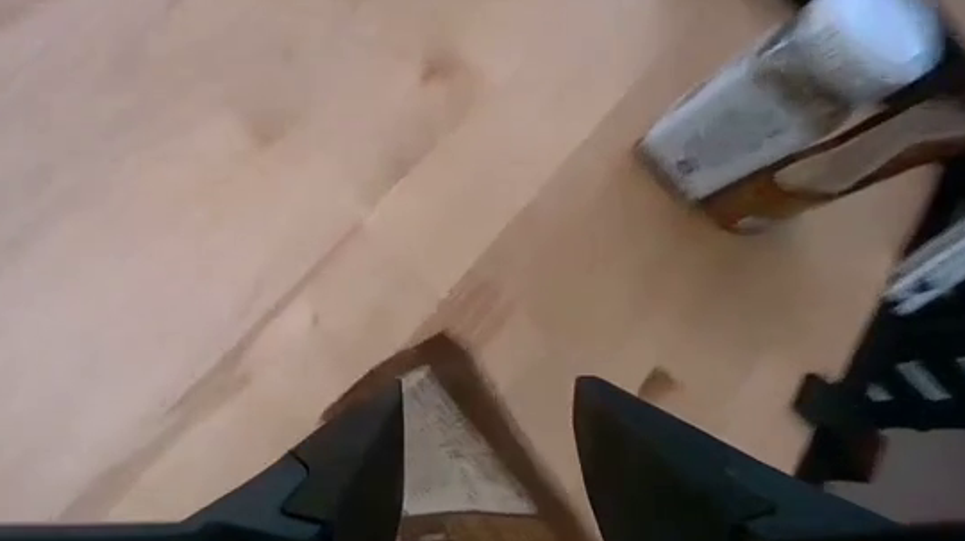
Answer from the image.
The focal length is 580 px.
Is the white-capped jar at [790, 86] to the gripper's left or to its right?
Right
In the wrist image, what vertical offset does the white-capped jar at [790, 86] have from the end effector's pointing axis? Roughly is fine.
Up 6 centimetres
remaining end effector advance to the white-capped jar at [790, 86]? Roughly is fine.
13 centimetres
